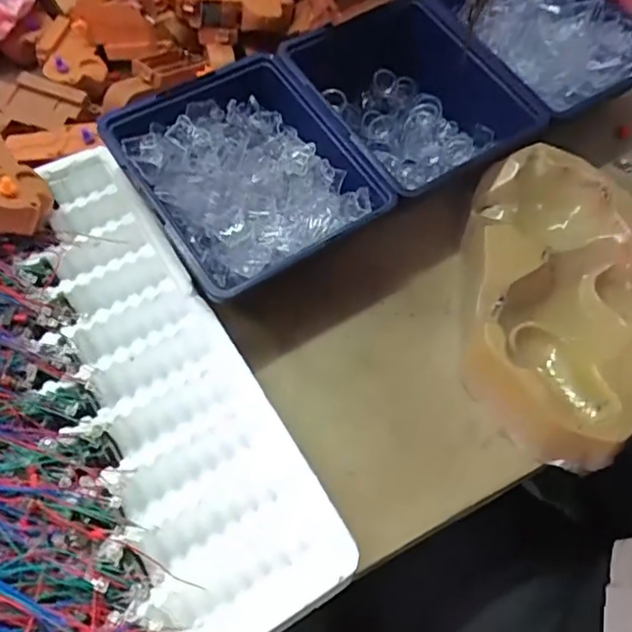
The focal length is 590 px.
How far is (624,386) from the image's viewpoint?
0.36 m

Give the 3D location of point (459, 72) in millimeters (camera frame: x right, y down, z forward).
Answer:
(117, -199, 485)

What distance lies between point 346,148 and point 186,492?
0.823ft

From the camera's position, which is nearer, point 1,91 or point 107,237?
point 107,237

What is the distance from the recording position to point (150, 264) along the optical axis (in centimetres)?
38.9

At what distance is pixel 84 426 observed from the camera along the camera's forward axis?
32.5 centimetres

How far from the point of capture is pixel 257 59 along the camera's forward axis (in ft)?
1.44

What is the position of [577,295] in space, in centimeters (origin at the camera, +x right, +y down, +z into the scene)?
(17.1, -1.4, 38.9)

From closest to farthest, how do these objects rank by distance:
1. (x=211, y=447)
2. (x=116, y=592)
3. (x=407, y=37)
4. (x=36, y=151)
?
1. (x=116, y=592)
2. (x=211, y=447)
3. (x=36, y=151)
4. (x=407, y=37)

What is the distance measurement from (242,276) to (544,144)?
0.813 ft

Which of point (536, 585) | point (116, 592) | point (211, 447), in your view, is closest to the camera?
point (116, 592)

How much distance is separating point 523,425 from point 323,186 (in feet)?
0.67

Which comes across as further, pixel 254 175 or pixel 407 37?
pixel 407 37

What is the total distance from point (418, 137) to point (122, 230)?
0.769ft

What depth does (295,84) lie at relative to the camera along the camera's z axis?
43.7cm

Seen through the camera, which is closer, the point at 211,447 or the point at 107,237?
the point at 211,447

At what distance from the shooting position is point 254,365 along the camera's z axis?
38.5 cm

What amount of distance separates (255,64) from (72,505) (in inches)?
12.87

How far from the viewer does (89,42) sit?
1.740 feet

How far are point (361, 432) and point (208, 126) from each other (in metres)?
0.24

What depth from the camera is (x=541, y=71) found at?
46.8 centimetres

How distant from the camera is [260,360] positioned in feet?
1.27

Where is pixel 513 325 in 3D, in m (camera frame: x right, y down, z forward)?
(0.126, 0.006, 0.378)
